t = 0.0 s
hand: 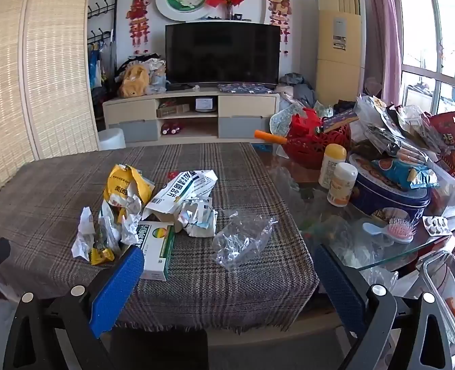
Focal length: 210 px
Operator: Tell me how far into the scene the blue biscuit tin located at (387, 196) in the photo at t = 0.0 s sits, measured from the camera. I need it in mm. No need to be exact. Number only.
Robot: 323
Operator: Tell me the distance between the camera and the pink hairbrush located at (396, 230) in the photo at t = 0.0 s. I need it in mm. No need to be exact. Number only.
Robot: 298
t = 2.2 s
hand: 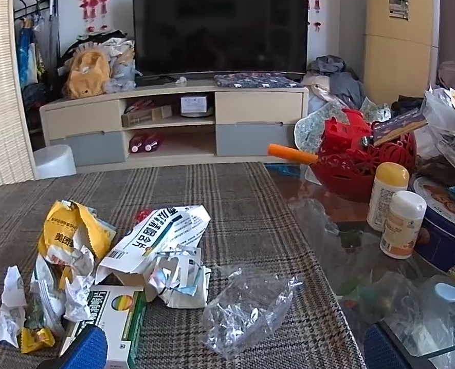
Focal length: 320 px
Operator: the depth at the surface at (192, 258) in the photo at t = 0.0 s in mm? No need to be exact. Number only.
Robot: 285
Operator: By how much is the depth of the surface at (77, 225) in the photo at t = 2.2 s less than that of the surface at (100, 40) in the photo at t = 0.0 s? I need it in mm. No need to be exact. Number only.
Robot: 1158
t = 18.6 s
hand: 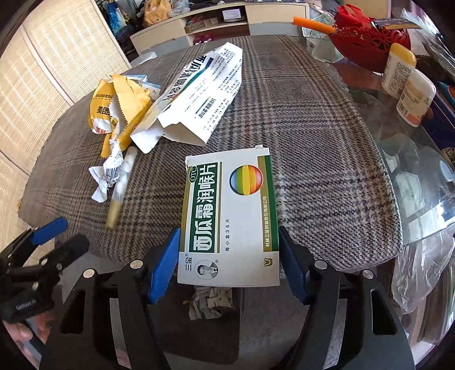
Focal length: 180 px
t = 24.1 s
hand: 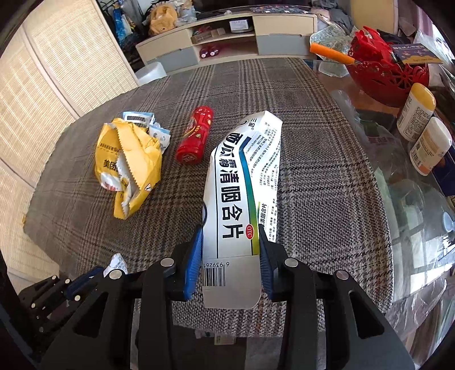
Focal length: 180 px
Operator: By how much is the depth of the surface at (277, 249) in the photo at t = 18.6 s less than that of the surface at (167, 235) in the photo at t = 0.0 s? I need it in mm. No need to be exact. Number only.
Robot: 194
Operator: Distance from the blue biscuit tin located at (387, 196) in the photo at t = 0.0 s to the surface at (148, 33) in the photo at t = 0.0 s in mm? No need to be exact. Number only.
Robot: 2295
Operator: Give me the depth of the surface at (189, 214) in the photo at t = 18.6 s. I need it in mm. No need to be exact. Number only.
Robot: 115
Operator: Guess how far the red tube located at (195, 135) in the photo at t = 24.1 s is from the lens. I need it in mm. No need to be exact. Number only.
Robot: 206
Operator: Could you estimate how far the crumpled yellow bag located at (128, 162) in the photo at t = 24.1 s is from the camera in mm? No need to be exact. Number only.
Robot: 154
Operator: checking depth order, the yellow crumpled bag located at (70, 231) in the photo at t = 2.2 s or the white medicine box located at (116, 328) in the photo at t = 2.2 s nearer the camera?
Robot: white medicine box
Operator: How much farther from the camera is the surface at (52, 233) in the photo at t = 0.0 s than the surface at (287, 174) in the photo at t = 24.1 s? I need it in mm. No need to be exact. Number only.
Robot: 112
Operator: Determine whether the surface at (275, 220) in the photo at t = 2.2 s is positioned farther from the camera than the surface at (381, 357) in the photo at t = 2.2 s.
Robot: Yes.
